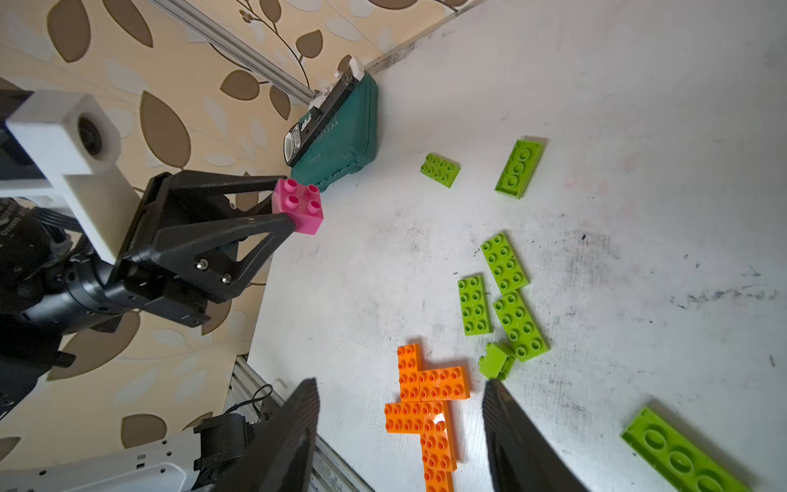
fingertips—the pink brick at pixel (296, 200) distance (centimetres)?
Answer:
17.3
fingertips—the orange brick at pixel (441, 383) distance (centimetres)?
Answer:
26.0
fingertips—the green brick at pixel (526, 154) distance (centimetres)?
Answer:
31.6
